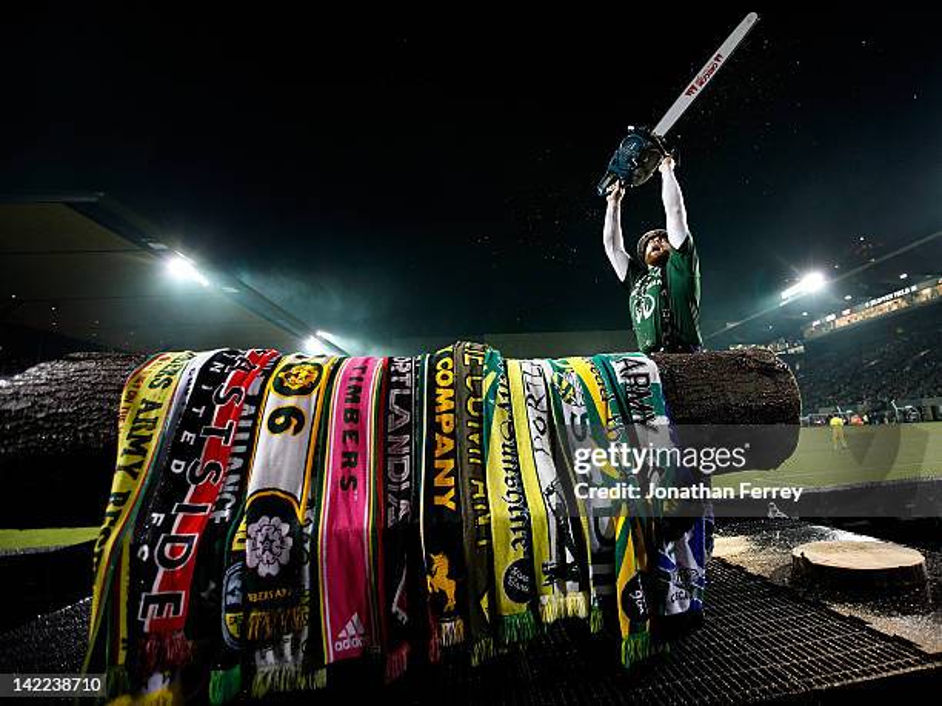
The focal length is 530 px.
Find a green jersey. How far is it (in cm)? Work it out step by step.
Position in the image: (667, 302)
Endpoints: (661, 349), (687, 236)
Apparent size = sqrt((687 - 661)^2 + (349 - 236)^2) = 116 px
Real size: about 63.6 cm
Depth = focal length * real size / apparent size = 530 * 63.6 / 116 = 290.6 cm
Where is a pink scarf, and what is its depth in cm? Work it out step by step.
Position in the image: (350, 512)
Endpoints: (344, 657), (356, 359)
Apparent size = sqrt((356 - 344)^2 + (657 - 359)^2) = 298 px
Real size: about 70.7 cm
Depth = focal length * real size / apparent size = 530 * 70.7 / 298 = 125.7 cm
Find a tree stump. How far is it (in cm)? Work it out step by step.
Position in the image: (859, 566)
Endpoints: (791, 562), (925, 571)
Apparent size = sqrt((925 - 791)^2 + (571 - 562)^2) = 134 px
Real size: about 48.9 cm
Depth = focal length * real size / apparent size = 530 * 48.9 / 134 = 193.4 cm
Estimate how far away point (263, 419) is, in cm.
135.6
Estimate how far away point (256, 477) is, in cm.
127.4
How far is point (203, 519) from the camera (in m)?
1.237
